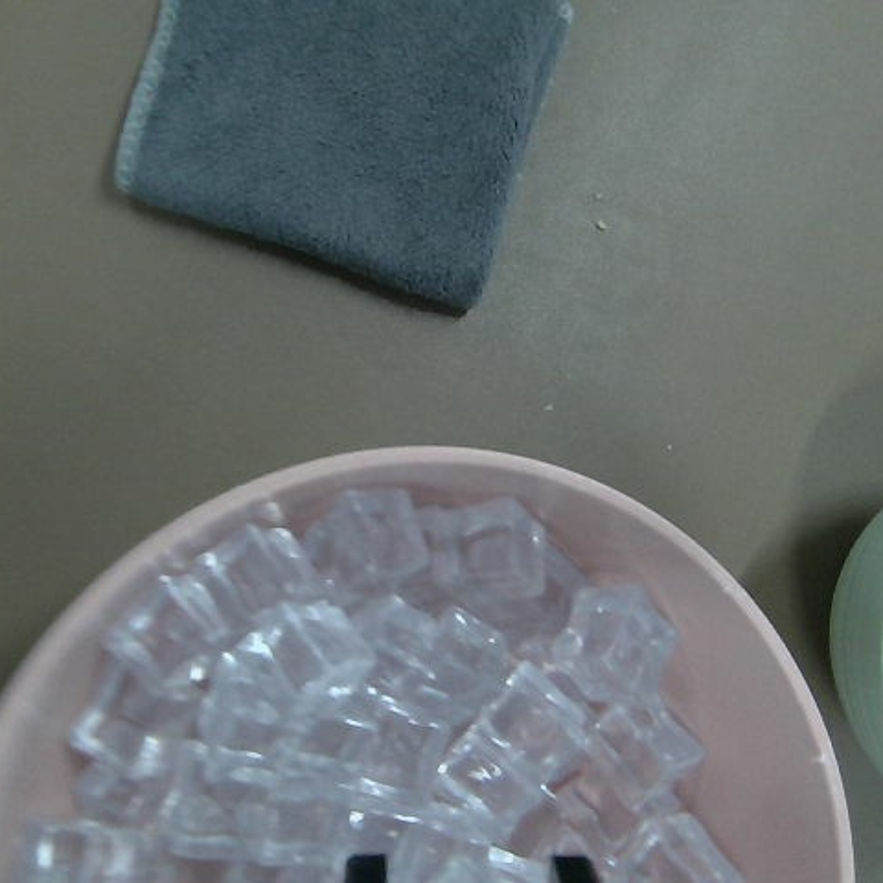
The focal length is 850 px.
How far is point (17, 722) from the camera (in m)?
0.180
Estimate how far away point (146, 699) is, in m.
0.210
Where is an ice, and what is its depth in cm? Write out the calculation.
Location: (366, 547)
Opposite edges: (313, 559), (418, 525)
Apparent size = sqrt((418 - 313)**2 + (559 - 525)**2) = 110 px
True size ~ 2.8 cm
Depth = focal length * true size / apparent size = 850 * 2.8 / 110 = 21.6 cm
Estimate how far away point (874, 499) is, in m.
0.319
